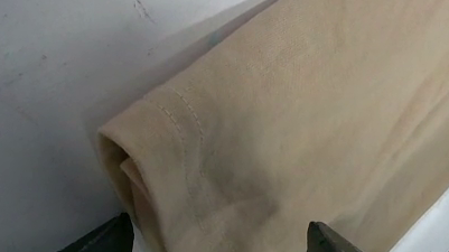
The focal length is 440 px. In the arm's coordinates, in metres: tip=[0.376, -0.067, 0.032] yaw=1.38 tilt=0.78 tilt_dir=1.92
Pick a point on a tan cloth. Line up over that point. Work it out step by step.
Tan cloth: pixel (340, 110)
Where the gripper would land: (199, 215)
Gap right in the picture ≈ 0.073 m
Gap up in the picture ≈ 0.023 m
Picture right, in the arm's axes = (cos(yaw), sin(yaw)) = (cos(1.38), sin(1.38)) = (0.190, 0.982)
Picture up, in the arm's axes = (-sin(yaw), cos(yaw)) = (-0.982, 0.190)
Move = gap right × picture right + gap up × picture up = 0.073 × (0.190, 0.982) + 0.023 × (-0.982, 0.190) = (-0.009, 0.076) m
Goal = tip + move = (0.376, -0.067) + (-0.009, 0.076) = (0.367, 0.009) m
Distance to move = √((-0.009)² + 0.076²) = 0.077 m
Lined up before the move (within 0.02 m)? 0.077 ≥ 0.02, so no
